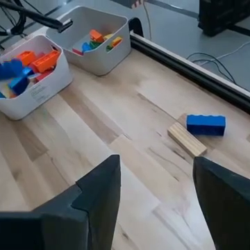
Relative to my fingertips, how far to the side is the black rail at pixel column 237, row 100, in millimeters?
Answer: Just about 176 millimeters right.
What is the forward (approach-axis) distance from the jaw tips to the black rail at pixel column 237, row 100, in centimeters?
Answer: Looks like 30.8 centimeters.
